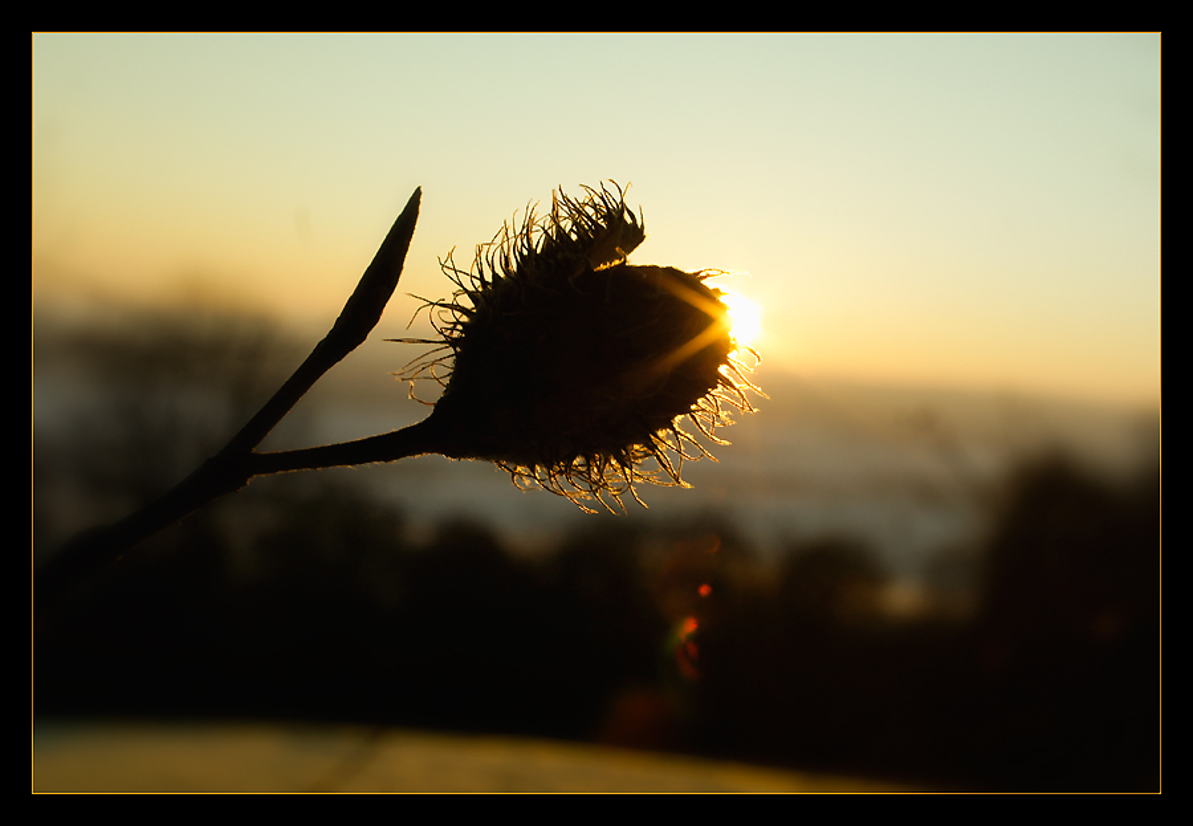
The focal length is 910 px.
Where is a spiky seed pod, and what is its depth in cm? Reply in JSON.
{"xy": [579, 354], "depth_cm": 7.1}
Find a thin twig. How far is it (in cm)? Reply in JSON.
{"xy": [245, 439], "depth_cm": 5.8}
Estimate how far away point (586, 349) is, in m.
0.071
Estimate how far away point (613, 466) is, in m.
0.077
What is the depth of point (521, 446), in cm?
7.1
